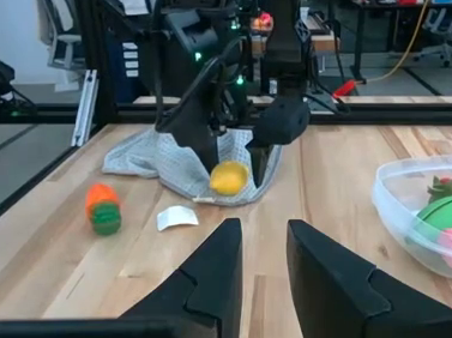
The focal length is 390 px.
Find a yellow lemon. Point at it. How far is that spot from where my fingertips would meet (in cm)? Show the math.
Where the fingertips would meet: pixel (274, 236), depth ≈ 10.9 cm
Yellow lemon: pixel (229, 177), depth ≈ 48.6 cm
Ahead = object depth − fingertip depth = 48.6 − 10.9 = 37.7 cm
Right of the fingertips ≈ -1.9 cm
Down from the fingertips ≈ -0.8 cm
Total distance = √(ahead² + right² + down²) = √(37.7² + (-1.9)² + (-0.8)²) = 37.8 cm
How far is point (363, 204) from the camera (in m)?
0.477
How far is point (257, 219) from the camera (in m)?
0.456
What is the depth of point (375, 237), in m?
0.416
